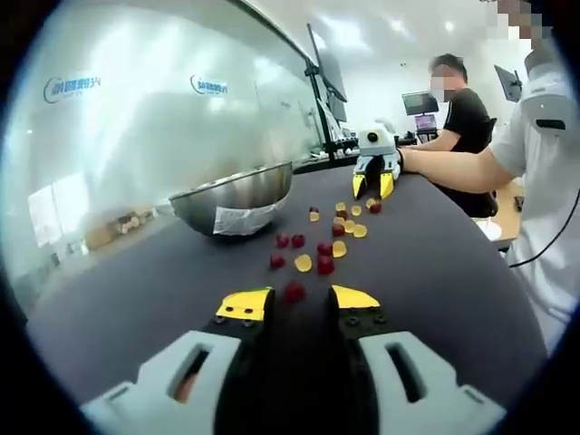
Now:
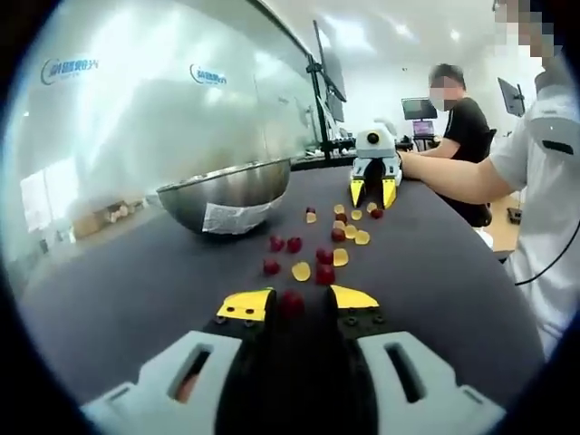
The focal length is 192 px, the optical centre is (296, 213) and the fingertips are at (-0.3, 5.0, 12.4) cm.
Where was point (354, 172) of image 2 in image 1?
[357, 169]
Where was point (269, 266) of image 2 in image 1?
[275, 261]
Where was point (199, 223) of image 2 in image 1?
[210, 226]
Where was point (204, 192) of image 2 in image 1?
[213, 198]
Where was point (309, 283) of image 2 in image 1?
[311, 273]
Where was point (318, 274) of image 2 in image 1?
[319, 265]
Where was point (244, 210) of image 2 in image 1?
[250, 212]
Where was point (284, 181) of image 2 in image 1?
[286, 184]
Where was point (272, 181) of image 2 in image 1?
[276, 184]
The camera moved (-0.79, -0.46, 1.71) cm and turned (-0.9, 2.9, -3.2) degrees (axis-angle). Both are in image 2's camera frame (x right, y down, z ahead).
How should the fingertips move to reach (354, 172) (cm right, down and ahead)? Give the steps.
In image 1: (357, 169)
Lens distortion: small
Corrected for the turn = (357, 169) rotated by (0.9, -2.9, 3.2) degrees = (349, 170)
Shift in x = 349 - 354 = -5 px, too small to triangulate
Estimated depth: about 33.3 cm
Right of the camera: about 10.7 cm
Down from the camera: about -7.4 cm
Offset = (right, down, depth) - fingertips = (10.7, -7.4, 33.3) - (-0.3, 5.0, 12.4) = (11.0, -12.4, 20.9) cm
Would closing now pinch that exact spot? no
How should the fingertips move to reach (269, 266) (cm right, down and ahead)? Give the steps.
In image 1: (275, 261)
Lens distortion: small
Corrected for the turn = (275, 261) rotated by (0.9, -2.9, 3.2) degrees = (263, 257)
Shift in y = 257 - 266 = -9 px, too small to triangulate
Estimated depth: about 16.9 cm
Right of the camera: about -2.4 cm
Down from the camera: about 4.9 cm
Offset = (right, down, depth) - fingertips = (-2.4, 4.9, 16.9) - (-0.3, 5.0, 12.4) = (-2.1, -0.1, 4.5) cm
Would closing now pinch that exact spot? no
